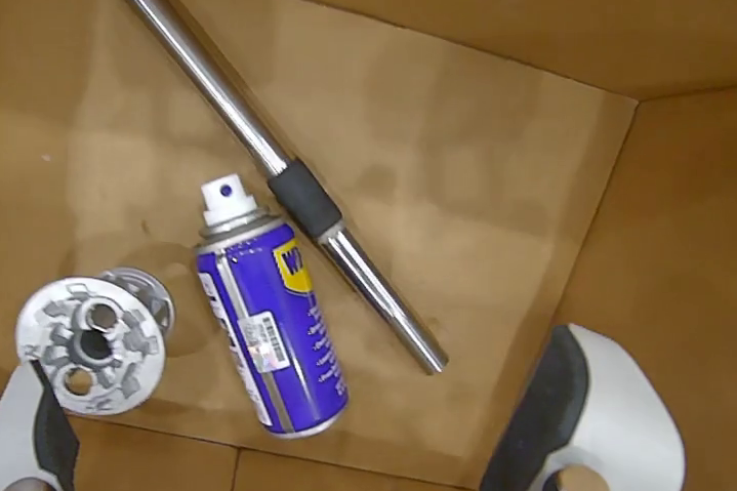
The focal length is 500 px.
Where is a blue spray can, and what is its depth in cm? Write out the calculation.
Position in the image: (252, 273)
Opposite edges: (219, 178), (311, 435)
Size in the image = sqrt((311 - 219)^2 + (435 - 178)^2) = 273 px
Real size: about 12.2 cm
Depth = focal length * real size / size in the image = 500 * 12.2 / 273 = 22.3 cm
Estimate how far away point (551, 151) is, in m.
0.23
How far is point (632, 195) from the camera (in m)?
0.22
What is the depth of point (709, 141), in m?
0.18
